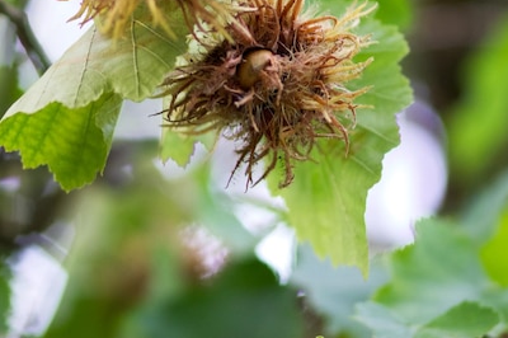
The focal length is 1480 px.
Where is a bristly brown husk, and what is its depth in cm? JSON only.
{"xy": [273, 78], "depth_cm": 39.5}
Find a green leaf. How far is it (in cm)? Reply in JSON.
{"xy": [357, 170], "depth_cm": 43.8}
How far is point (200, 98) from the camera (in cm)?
40.1
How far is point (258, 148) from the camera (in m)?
0.415
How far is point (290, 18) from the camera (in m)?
0.407
